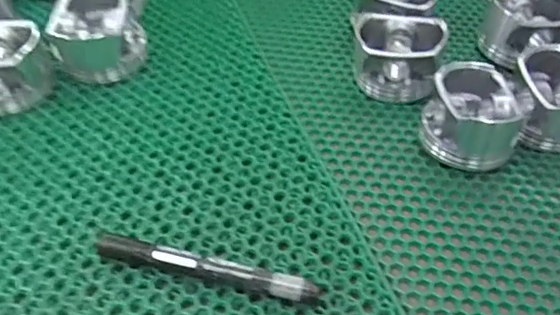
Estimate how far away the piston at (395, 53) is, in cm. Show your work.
Edges: (353, 38), (448, 38)
Real size parallel to the image plane ≈ 8.3 cm
Size in pixels = 448 − 353 = 95 px
Focal length ≈ 510 px
Depth = focal length × real size ÷ size in pixels = 510 × 8.3 ÷ 95 = 44.6 cm
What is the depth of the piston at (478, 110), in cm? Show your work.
Edges: (473, 61), (473, 172)
Real size parallel to the image plane ≈ 8.7 cm
Size in pixels = 172 − 61 = 111 px
Depth = focal length × real size ÷ size in pixels = 510 × 8.7 ÷ 111 = 40.0 cm
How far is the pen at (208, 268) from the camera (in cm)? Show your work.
Edges: (96, 244), (320, 295)
Real size parallel to the image plane ≈ 14.6 cm
Size in pixels = √((320 − 96)² + (295 − 244)²) = 230 px
Depth = focal length × real size ÷ size in pixels = 510 × 14.6 ÷ 230 = 32.4 cm
